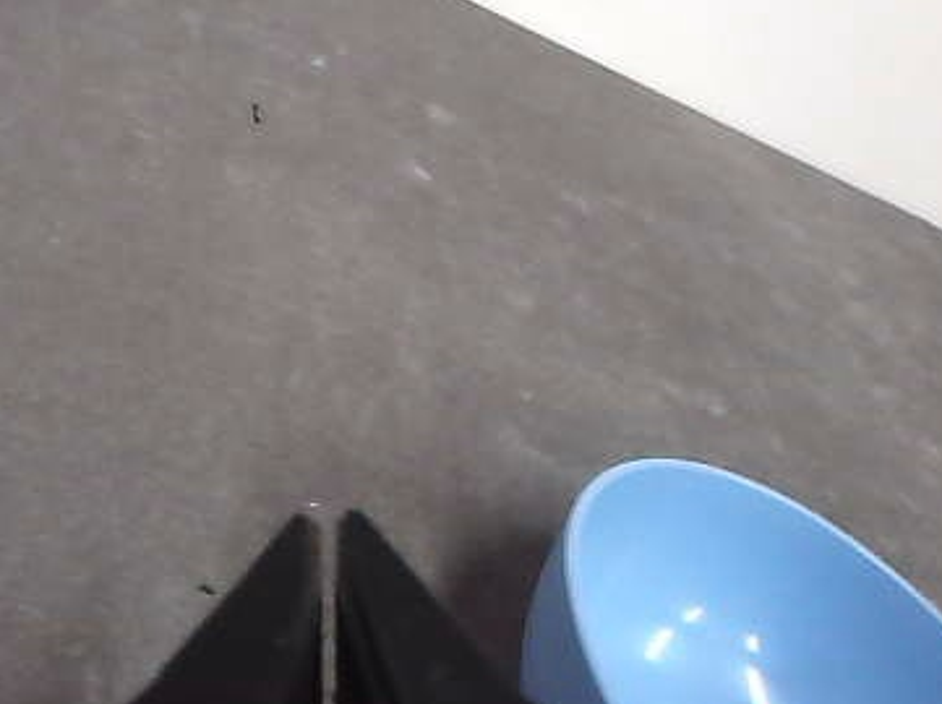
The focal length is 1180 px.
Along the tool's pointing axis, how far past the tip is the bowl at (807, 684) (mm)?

Approximately 146 mm.

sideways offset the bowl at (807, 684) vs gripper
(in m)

Right: 0.122 m.

